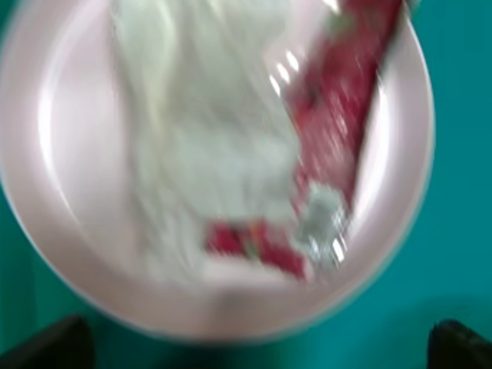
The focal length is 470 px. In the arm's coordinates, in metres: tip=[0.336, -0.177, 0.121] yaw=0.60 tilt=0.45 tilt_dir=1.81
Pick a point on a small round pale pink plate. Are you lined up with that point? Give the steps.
Small round pale pink plate: at (59, 134)
Going straight down, the gripper lands at: (221, 247)
Gap right in the picture ≈ -0.068 m
Gap up in the picture ≈ 0.046 m
Picture right, in the arm's axes = (cos(yaw), sin(yaw)) = (cos(0.60), sin(0.60)) = (0.825, 0.565)
Picture up, in the arm's axes = (-sin(yaw), cos(yaw)) = (-0.565, 0.825)
Move = gap right · picture right + gap up · picture up = -0.068 · (0.825, 0.565) + 0.046 · (-0.565, 0.825) = (-0.082, 0.000) m
Goal = tip + move = (0.336, -0.177) + (-0.082, 0.000) = (0.254, -0.177) m
Length of the move = √((-0.082)² + 0.000²) = 0.082 m
Lined up (within 0.02 m)? 0.082 ≥ 0.02, so no
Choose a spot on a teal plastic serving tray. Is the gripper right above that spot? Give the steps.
Teal plastic serving tray: at (343, 363)
Going straight down, the gripper lands at: (221, 247)
Gap right in the picture ≈ 0.063 m
Gap up in the picture ≈ -0.065 m
Picture right, in the arm's axes = (cos(yaw), sin(yaw)) = (cos(0.60), sin(0.60)) = (0.825, 0.565)
Picture up, in the arm's axes = (-sin(yaw), cos(yaw)) = (-0.565, 0.825)
Move = gap right · picture right + gap up · picture up = 0.063 · (0.825, 0.565) + (-0.065) · (-0.565, 0.825) = (0.089, -0.018) m
Goal = tip + move = (0.336, -0.177) + (0.089, -0.018) = (0.425, -0.195) m
Length of the move = √(0.089² + (-0.018)²) = 0.091 m
Lined up (within 0.02 m)? 0.091 ≥ 0.02, so no
